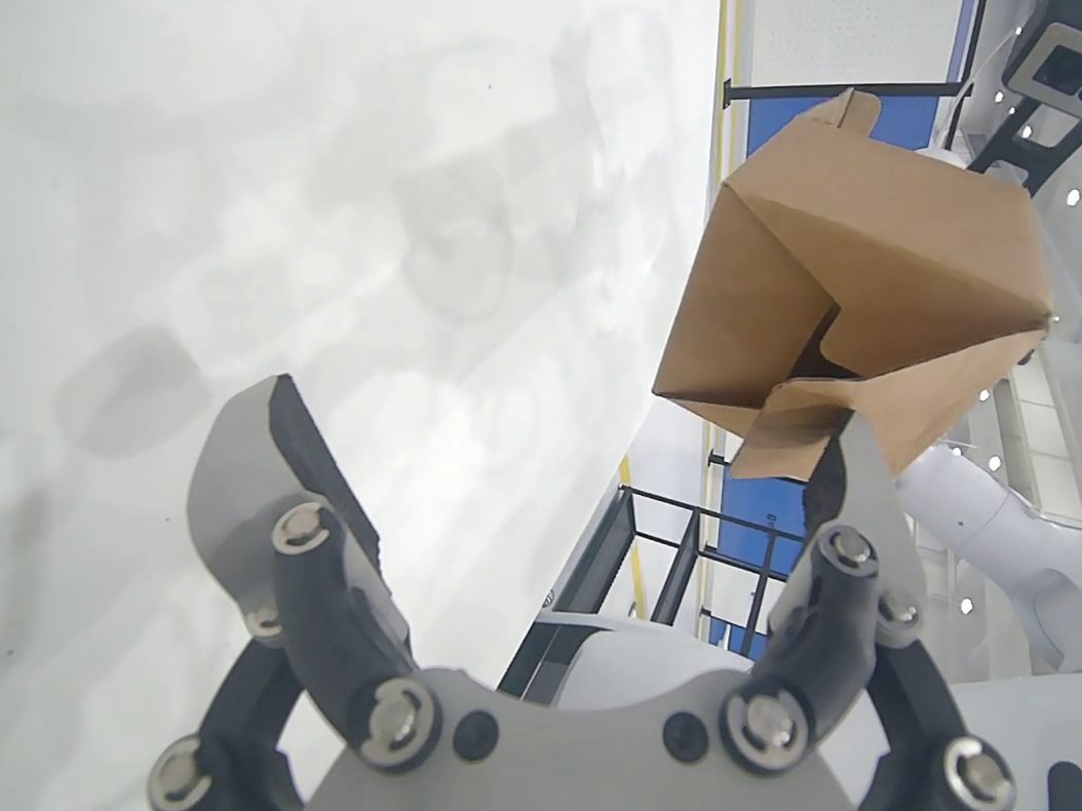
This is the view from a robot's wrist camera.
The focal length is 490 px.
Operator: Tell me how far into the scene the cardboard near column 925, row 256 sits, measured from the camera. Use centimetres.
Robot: 11.1 centimetres
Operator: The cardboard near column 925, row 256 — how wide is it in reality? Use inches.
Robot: 4.4 inches
